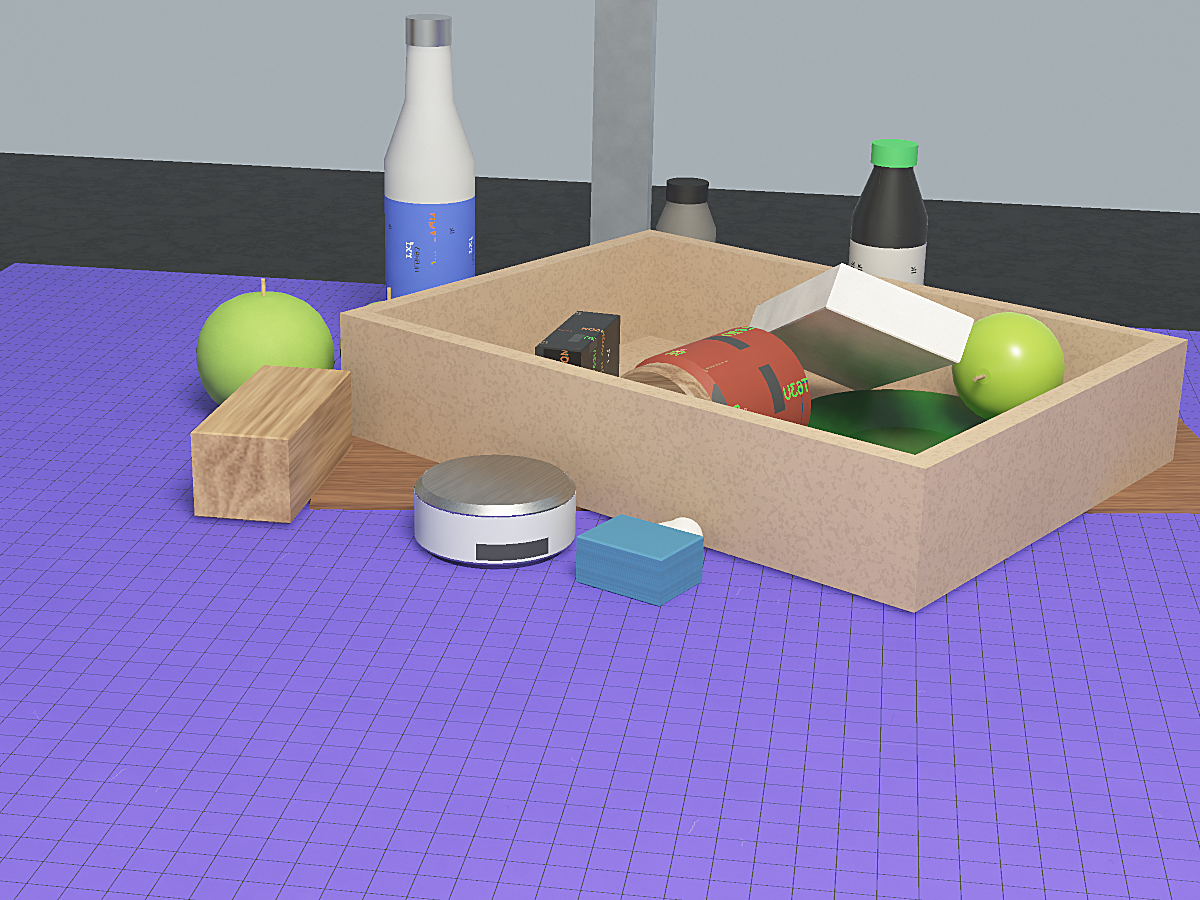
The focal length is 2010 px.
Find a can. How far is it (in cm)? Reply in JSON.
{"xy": [494, 511], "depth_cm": 102.0}
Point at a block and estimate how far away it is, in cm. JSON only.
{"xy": [639, 559], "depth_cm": 99.0}
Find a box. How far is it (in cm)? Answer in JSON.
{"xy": [863, 329], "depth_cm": 111.7}
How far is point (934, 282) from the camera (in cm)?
480.6
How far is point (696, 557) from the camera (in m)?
1.01
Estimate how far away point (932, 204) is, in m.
5.62
